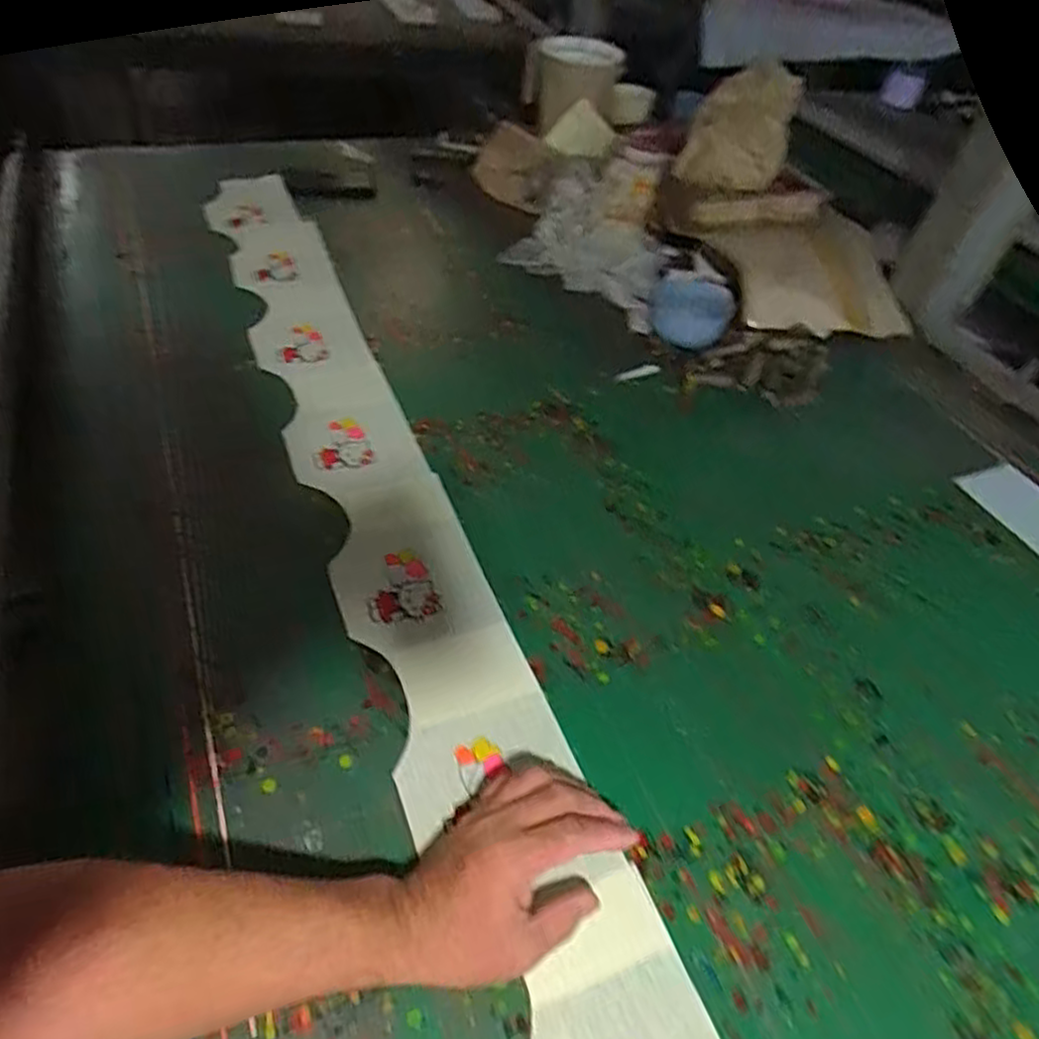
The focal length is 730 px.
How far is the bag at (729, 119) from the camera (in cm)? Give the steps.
Opposite edges: (773, 61), (716, 191)
Real size ≈ 21.6 cm
Apparent size = √((773 - 716)² + (191 - 61)²) = 142 px
Depth = focal length × real size / apparent size = 730 × 21.6 / 142 = 111.0 cm
